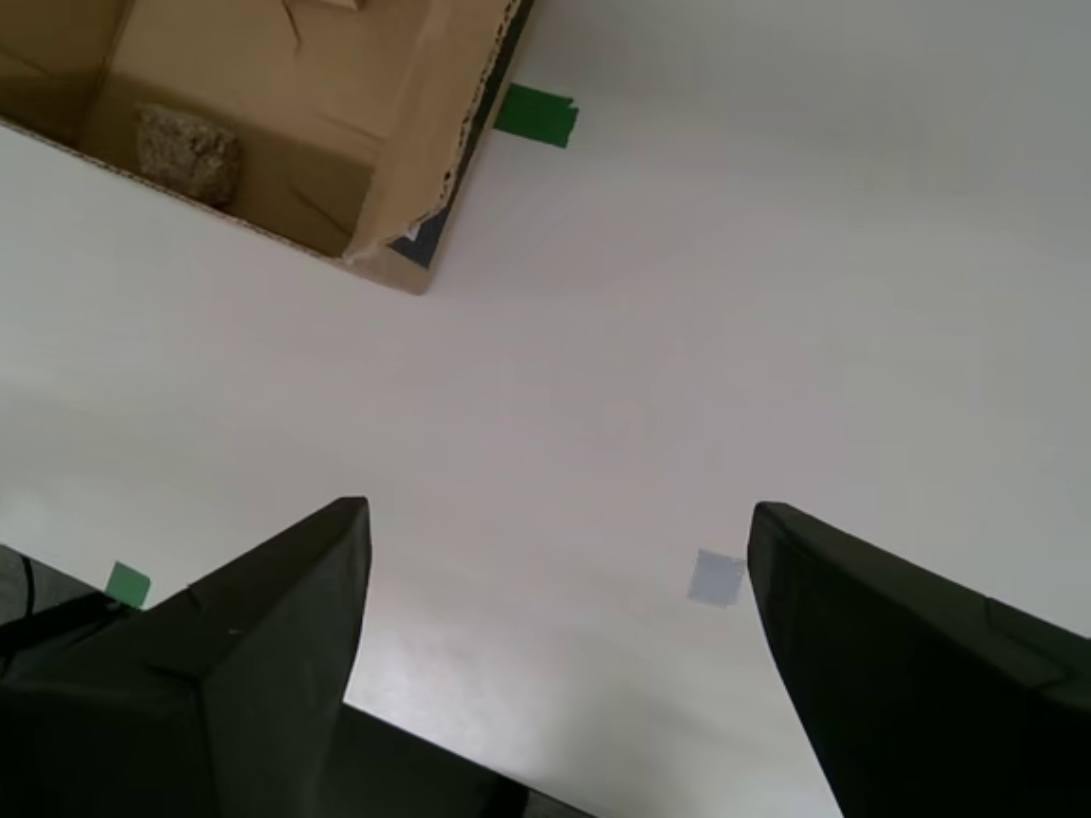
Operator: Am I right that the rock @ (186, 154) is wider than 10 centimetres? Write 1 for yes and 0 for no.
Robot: 0
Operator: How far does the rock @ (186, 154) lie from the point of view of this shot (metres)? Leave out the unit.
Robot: 0.394
